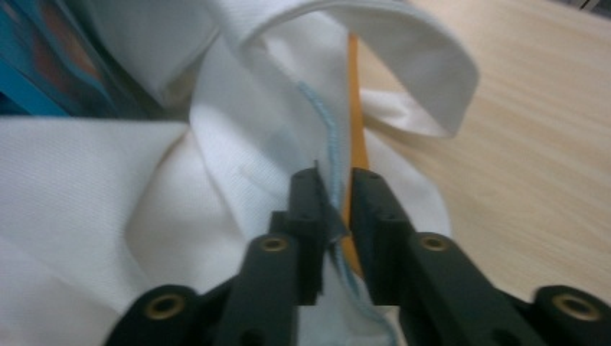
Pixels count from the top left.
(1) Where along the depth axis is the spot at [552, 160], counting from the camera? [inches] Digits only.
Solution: 7.0
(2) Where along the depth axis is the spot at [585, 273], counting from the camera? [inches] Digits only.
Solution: 5.9
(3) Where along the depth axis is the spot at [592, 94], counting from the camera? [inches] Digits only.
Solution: 7.9
